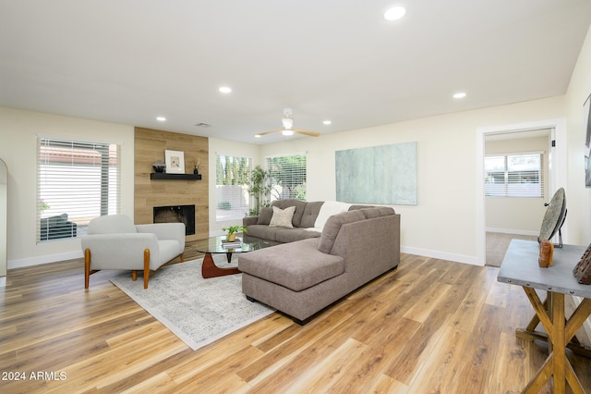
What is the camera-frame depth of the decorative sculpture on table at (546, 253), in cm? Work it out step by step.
Edges: (547, 239), (545, 267)
True span across the line of sight ≈ 16.3 cm
Span in the image = √((547 − 545)² + (267 − 239)²) = 28 px
Focal length ≈ 260 px
Distance from the camera = focal length × true span ÷ span in the image = 260 × 16.3 ÷ 28 = 151.4 cm
